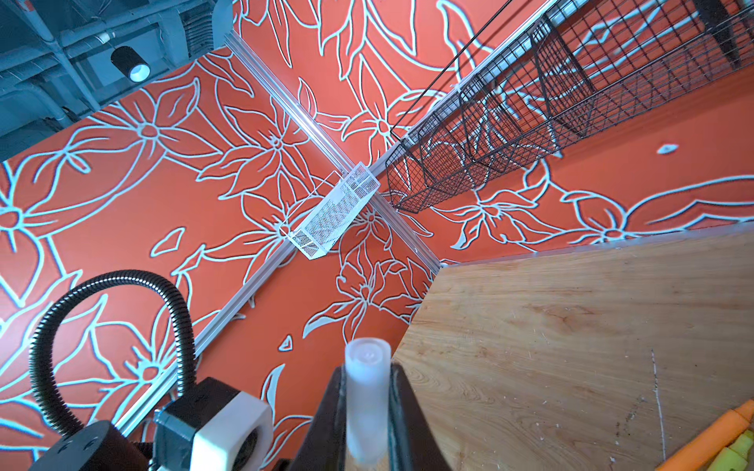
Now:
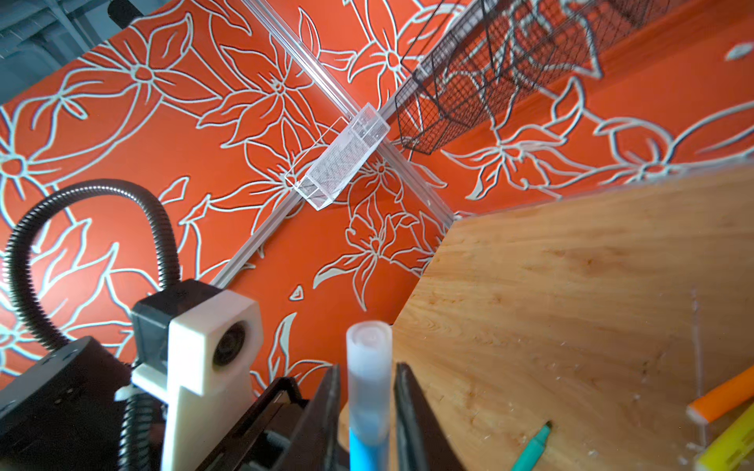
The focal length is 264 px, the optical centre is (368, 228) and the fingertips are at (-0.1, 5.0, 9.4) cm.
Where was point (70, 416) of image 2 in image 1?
out of view
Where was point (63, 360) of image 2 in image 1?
[85, 450]
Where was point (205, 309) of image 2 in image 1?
[225, 417]
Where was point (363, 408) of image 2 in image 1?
out of view
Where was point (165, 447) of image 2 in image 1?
out of view
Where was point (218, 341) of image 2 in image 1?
[237, 452]
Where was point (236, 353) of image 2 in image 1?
[249, 456]
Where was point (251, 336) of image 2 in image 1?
[262, 437]
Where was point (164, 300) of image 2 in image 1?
[187, 410]
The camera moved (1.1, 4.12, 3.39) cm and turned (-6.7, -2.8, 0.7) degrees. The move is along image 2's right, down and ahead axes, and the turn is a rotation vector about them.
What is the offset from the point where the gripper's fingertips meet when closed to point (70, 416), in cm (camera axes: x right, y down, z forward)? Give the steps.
Match in image 1: out of view, so can't triangulate
Depth ≈ 13.4 cm
Right of the camera ≈ -15.1 cm
Down from the camera ≈ 9.0 cm
Offset = (right, down, depth) − fingertips = (-15.1, 9.0, 13.4) − (-0.1, 5.0, 9.4) = (-15.0, 4.0, 4.0) cm
Between the fingers? no
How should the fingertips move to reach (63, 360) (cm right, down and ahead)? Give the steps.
Match in image 1: (85, 450)
Lens distortion: small
Corrected for the turn = (85, 450) rotated by (6.7, 2.8, -0.7) degrees = (135, 396)
Shift in x = 135 − 63 = 72 px
Pixels from centre = 135 − 368 = -233 px
Depth = (focal length × move right − pixels from centre × move ahead) ÷ shift = (264 × 1.1 − (-233) × 3.39) ÷ 72 = (290.4 − (-789.87)) ÷ 72 = 1080.27 ÷ 72 = 15.0 cm
Right of the camera ≈ -17.3 cm
Down from the camera ≈ 7.1 cm
Offset = (right, down, depth) − fingertips = (-17.3, 7.1, 15.0) − (-0.1, 5.0, 9.4) = (-17.2, 2.1, 5.6) cm
Between the fingers? no
